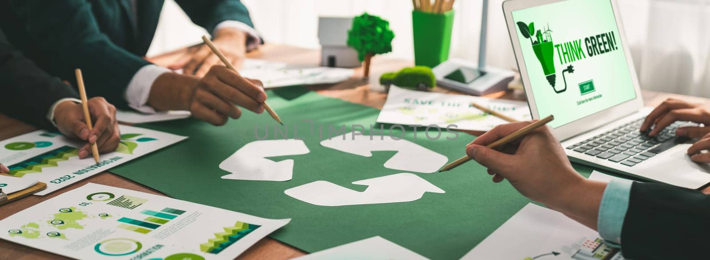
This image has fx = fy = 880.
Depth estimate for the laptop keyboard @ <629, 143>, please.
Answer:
131.1 cm
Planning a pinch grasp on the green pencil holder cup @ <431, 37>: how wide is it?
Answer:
7.4 cm
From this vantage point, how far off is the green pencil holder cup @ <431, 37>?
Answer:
171.6 cm
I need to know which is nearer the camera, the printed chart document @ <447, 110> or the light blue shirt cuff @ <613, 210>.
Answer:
The light blue shirt cuff
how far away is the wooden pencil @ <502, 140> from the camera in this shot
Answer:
105.3 cm
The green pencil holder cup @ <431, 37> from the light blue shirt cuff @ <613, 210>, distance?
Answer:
77.7 cm
